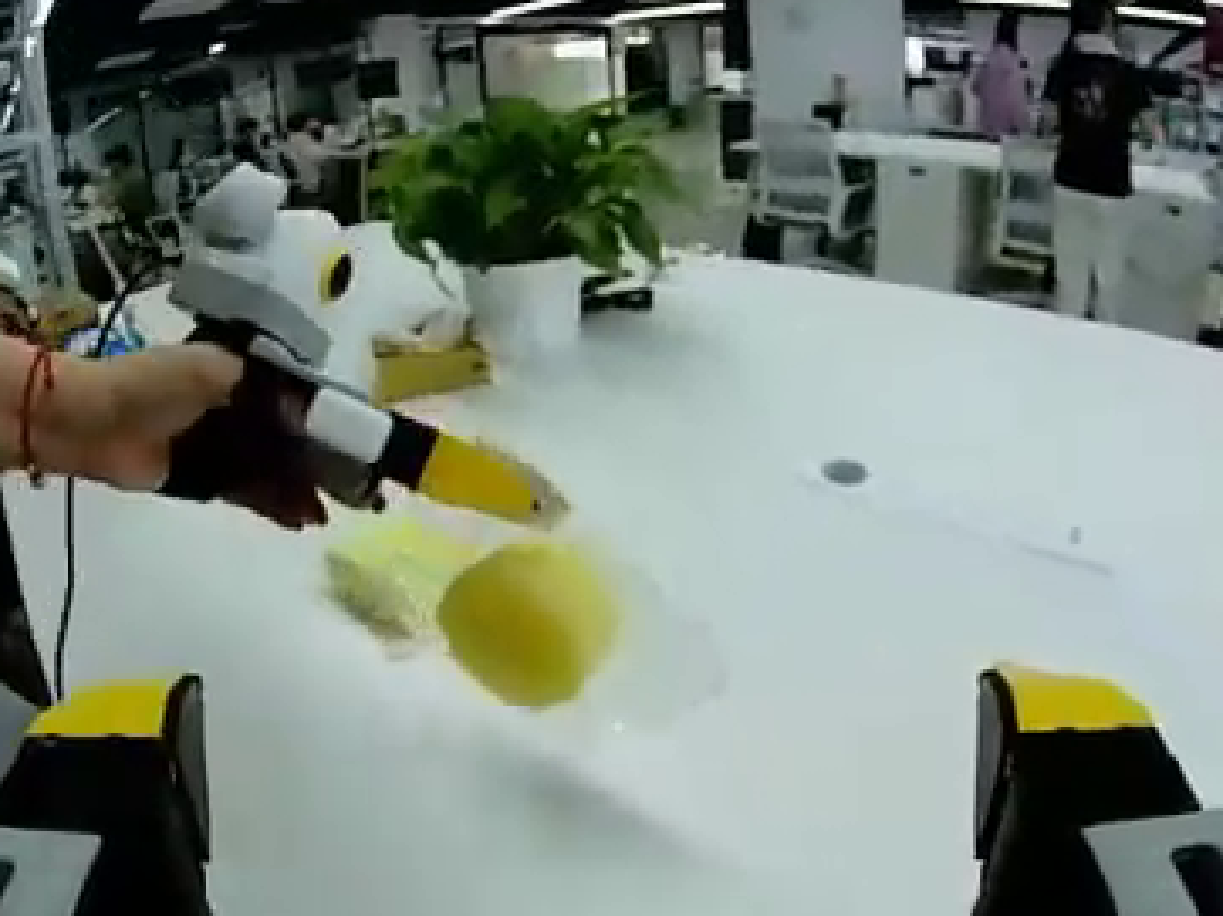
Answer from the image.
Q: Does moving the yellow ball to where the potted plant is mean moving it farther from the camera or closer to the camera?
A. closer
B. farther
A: B
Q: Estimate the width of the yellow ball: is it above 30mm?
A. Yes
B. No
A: A
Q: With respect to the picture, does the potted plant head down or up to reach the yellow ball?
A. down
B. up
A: A
